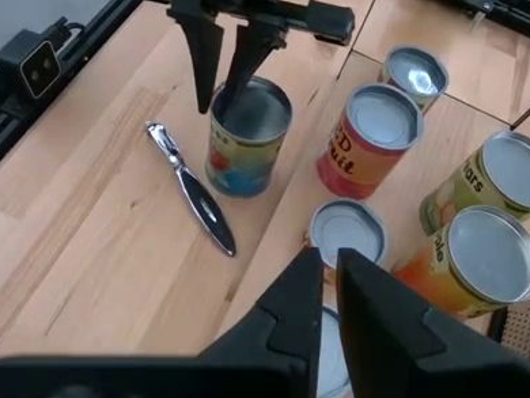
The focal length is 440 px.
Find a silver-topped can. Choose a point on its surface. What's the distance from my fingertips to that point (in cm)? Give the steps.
Where the fingertips would meet: at (326, 275), depth ≈ 10.9 cm
Silver-topped can: at (415, 71), depth ≈ 42.0 cm
Ahead = object depth - fingertip depth = 42.0 - 10.9 = 31.1 cm
Right of the fingertips ≈ 11.4 cm
Down from the fingertips ≈ -14.1 cm
Straight-line distance = sqrt(ahead^2 + right^2 + down^2) = sqrt(31.1^2 + 11.4^2 + (-14.1)^2) = 36.0 cm
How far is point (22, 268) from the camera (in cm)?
35.7
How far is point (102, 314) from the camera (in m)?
0.353
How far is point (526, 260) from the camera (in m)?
0.290
